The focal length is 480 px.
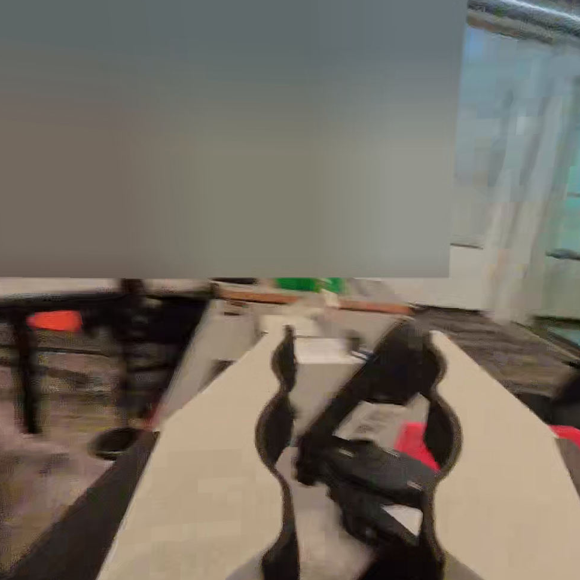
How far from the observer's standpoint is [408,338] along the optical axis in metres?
0.237

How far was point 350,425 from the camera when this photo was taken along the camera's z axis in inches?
10.08

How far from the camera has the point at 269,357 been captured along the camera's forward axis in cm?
11.7

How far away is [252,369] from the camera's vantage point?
113 millimetres

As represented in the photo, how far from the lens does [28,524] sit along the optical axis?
0.315 m

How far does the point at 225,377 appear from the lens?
4.36 inches

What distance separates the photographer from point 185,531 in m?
0.070

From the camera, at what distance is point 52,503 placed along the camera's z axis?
321 millimetres

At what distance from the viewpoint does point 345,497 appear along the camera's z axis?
21.1 cm
